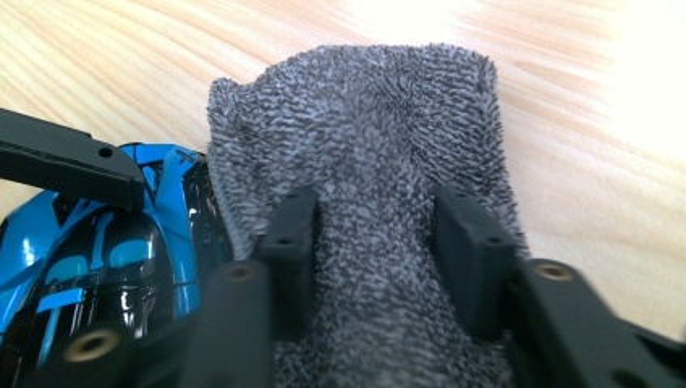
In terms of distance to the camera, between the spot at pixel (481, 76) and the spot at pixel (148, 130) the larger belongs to the spot at pixel (148, 130).
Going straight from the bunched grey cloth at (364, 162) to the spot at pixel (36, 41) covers 21.4 centimetres.
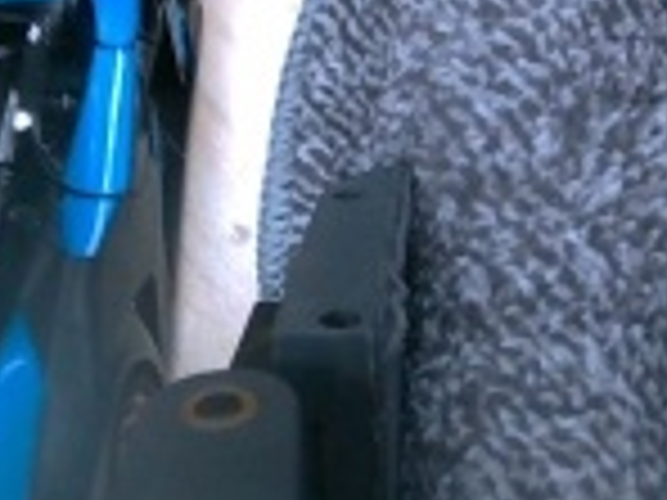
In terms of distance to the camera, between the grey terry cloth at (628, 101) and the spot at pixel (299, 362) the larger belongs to the grey terry cloth at (628, 101).
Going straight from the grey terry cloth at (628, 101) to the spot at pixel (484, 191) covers 1.9 centimetres.
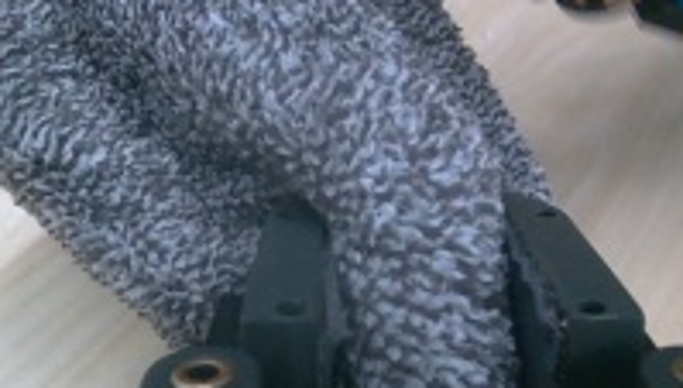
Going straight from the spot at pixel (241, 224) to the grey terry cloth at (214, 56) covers 2.2 centimetres.
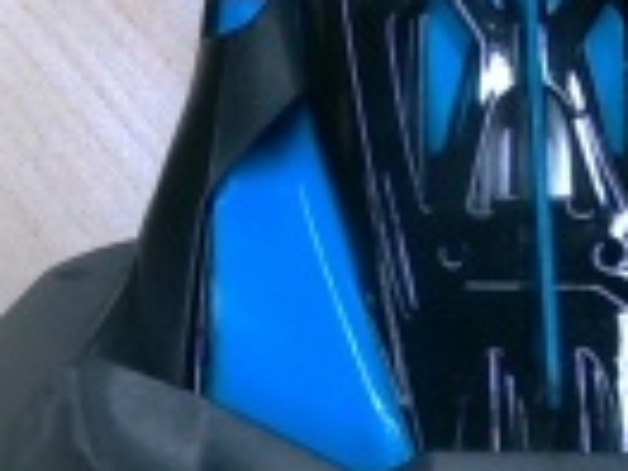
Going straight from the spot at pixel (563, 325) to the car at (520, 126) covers 1.5 centimetres.
